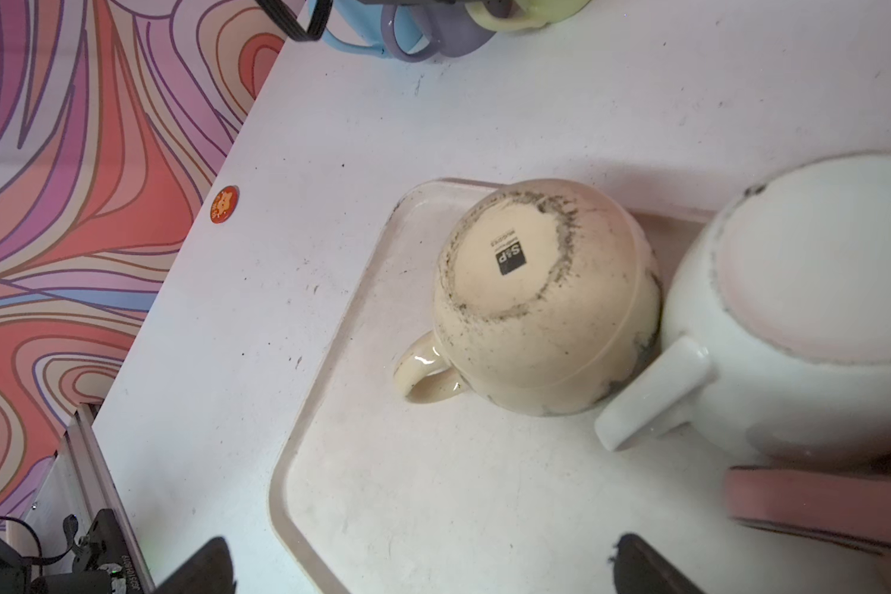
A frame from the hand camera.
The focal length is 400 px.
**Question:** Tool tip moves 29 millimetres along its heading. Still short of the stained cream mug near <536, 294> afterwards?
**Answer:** yes

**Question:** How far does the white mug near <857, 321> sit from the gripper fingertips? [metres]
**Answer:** ~0.111 metres

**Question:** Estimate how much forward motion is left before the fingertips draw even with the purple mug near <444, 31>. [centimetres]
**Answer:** ~32.9 centimetres

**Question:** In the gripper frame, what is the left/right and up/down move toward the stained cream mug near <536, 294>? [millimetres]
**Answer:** right: 45 millimetres, then up: 33 millimetres

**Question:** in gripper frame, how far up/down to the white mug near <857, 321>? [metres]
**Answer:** up: 0.050 metres

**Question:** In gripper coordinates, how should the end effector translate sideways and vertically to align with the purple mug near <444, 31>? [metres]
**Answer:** right: 0.027 metres, then up: 0.144 metres

